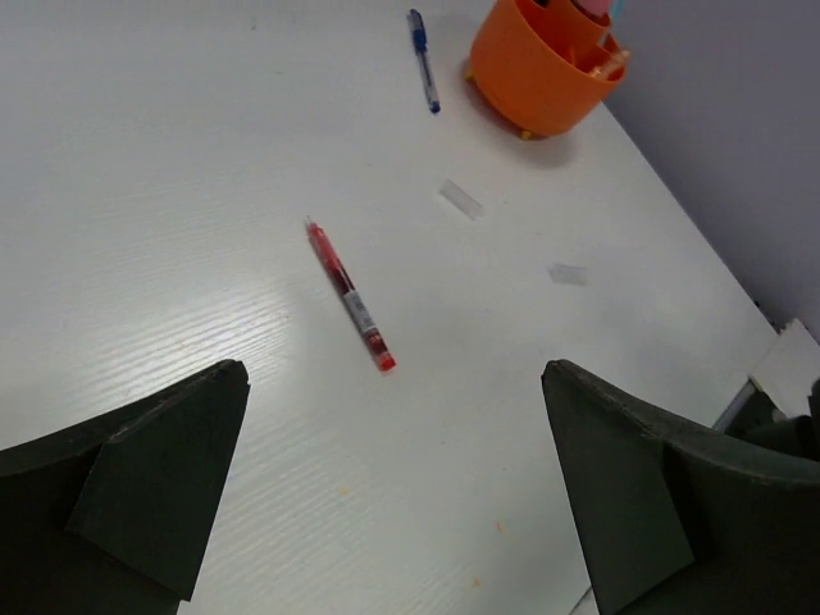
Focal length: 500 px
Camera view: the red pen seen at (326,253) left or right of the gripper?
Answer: Left.
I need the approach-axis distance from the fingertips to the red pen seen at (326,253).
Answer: The red pen seen at (326,253): 17.0 cm.
